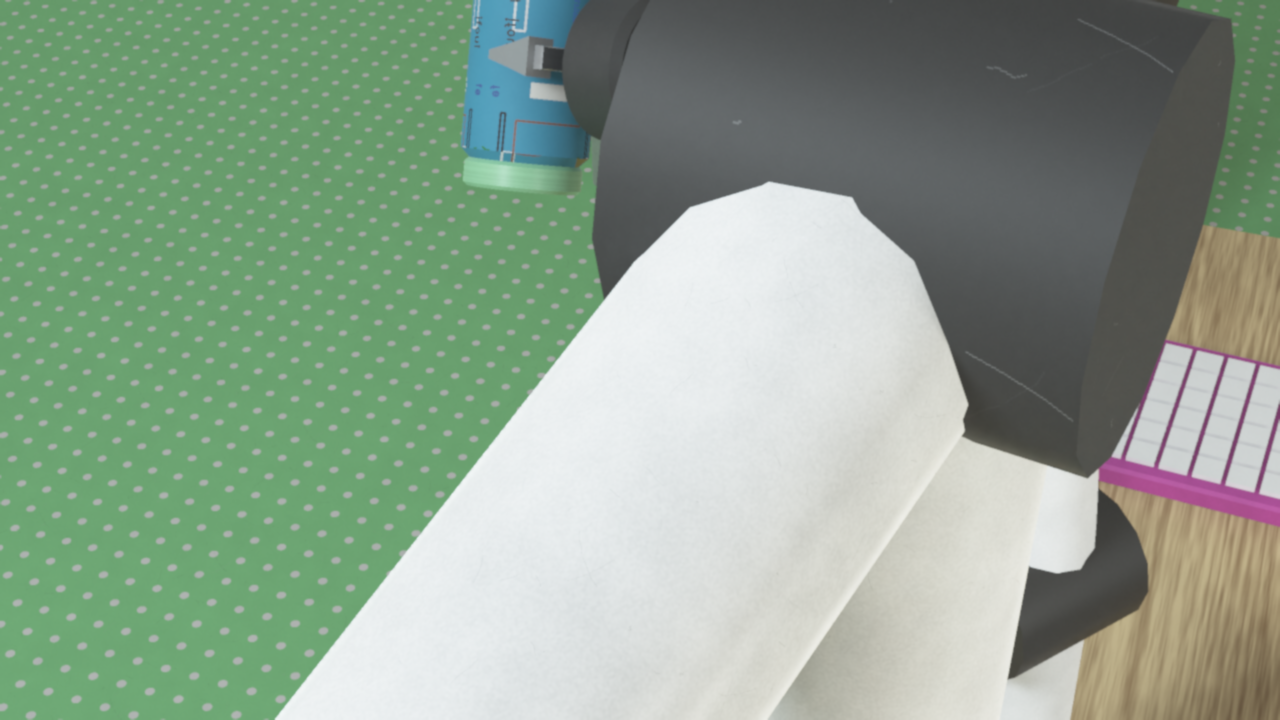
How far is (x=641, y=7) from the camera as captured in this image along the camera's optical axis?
102.4 cm

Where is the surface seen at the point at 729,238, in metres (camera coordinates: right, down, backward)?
(0.017, -0.023, -0.386)

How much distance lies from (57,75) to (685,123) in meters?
2.553

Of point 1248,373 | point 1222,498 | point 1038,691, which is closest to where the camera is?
point 1038,691

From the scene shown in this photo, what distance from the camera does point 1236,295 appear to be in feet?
4.361

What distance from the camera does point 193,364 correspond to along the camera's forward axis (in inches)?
91.21

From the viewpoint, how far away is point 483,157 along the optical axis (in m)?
1.088

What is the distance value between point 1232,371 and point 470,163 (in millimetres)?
484

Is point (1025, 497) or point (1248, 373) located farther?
point (1248, 373)

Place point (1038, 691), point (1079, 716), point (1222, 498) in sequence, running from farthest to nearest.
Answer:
1. point (1222, 498)
2. point (1079, 716)
3. point (1038, 691)

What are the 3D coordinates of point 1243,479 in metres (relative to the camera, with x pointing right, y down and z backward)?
(0.342, 0.068, -1.171)

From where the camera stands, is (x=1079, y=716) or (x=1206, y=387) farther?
(x=1206, y=387)

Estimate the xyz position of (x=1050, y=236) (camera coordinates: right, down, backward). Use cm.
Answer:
(7.4, -2.2, -37.1)

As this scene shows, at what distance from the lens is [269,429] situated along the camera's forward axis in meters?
2.229

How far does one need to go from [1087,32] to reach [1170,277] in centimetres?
7.0

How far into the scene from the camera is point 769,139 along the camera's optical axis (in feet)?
1.285

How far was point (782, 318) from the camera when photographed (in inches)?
14.78

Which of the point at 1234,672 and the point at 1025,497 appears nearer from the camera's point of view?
the point at 1025,497

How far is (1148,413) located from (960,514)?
2.686ft

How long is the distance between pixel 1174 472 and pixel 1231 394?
3.12 inches

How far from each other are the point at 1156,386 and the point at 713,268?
902 mm

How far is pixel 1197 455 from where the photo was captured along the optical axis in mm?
1191

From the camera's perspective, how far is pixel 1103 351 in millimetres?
386
